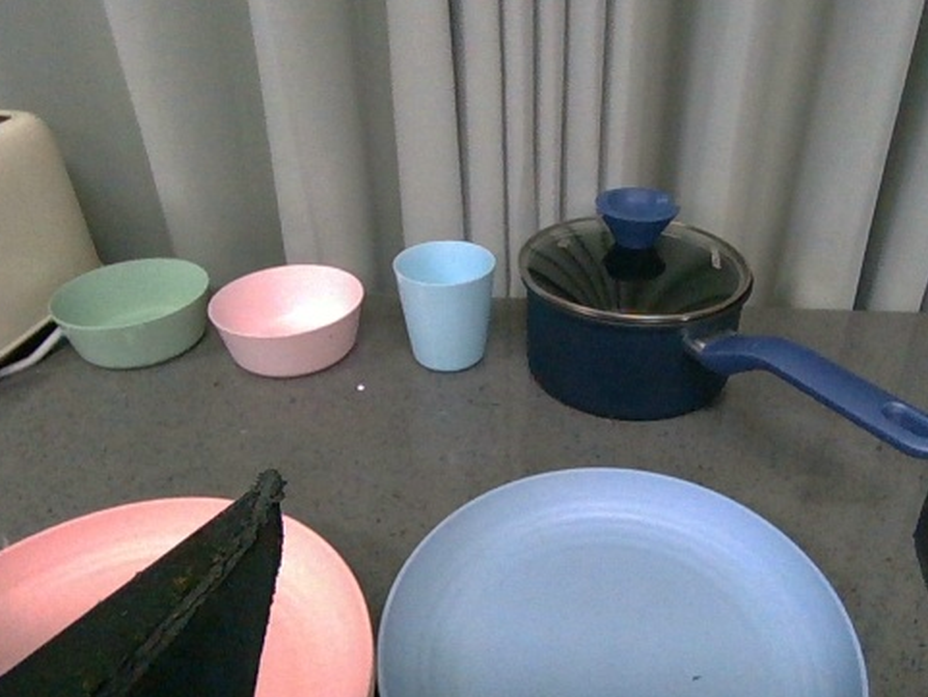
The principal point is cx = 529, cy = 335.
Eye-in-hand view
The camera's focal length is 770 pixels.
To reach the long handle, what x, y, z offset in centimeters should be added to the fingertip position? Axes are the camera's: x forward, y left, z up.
(27.5, -18.0, -2.5)

